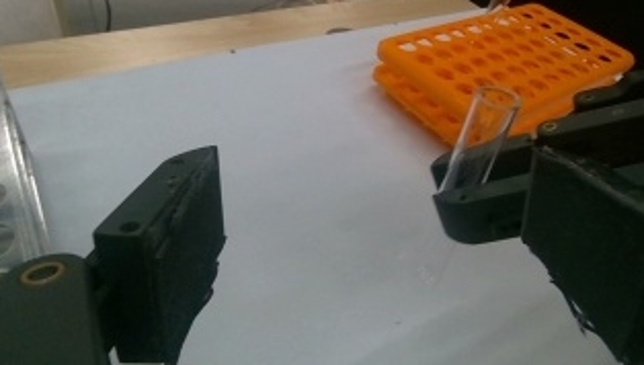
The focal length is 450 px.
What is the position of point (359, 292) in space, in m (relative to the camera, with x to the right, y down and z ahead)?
(0.022, 0.062, 0.254)

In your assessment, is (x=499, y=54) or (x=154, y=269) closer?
(x=154, y=269)

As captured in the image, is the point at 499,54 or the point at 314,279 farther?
the point at 499,54

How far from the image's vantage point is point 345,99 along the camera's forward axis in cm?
38.2

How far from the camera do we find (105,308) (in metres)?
0.065

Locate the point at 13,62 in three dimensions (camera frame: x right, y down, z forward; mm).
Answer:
(-267, -104, 383)

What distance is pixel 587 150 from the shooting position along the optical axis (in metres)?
0.166

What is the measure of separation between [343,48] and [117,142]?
9.35 inches

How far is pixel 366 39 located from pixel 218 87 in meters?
0.176

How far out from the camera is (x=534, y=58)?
0.383m

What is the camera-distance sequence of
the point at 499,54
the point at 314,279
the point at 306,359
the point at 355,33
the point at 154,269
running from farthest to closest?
the point at 355,33 > the point at 499,54 > the point at 314,279 > the point at 306,359 > the point at 154,269

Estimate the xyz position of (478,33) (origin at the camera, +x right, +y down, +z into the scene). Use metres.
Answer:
(0.145, -0.137, 0.404)

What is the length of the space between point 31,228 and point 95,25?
155.7cm

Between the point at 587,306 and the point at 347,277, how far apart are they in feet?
0.595

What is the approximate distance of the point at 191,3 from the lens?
1894 mm

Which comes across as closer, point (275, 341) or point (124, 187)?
point (275, 341)

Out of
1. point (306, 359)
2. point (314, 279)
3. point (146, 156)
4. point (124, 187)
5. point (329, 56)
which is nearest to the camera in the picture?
point (306, 359)

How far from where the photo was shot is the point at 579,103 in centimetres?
17.3

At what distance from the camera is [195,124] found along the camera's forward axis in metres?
0.332

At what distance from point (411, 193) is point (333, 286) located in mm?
97

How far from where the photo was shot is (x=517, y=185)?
0.500 feet

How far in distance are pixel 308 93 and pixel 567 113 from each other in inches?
9.04

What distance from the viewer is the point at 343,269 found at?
0.263m
